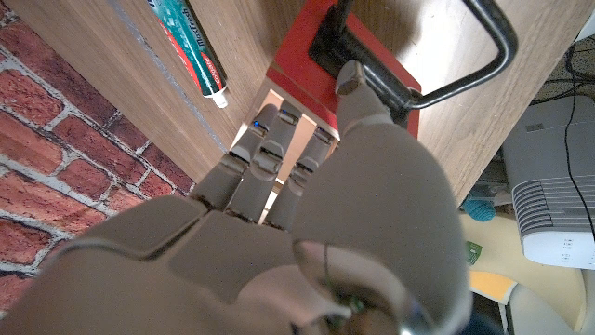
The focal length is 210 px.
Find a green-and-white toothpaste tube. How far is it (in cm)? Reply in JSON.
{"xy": [182, 40], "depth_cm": 23.8}
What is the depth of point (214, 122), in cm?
39.3
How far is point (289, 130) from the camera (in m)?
0.12
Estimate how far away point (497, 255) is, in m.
1.33
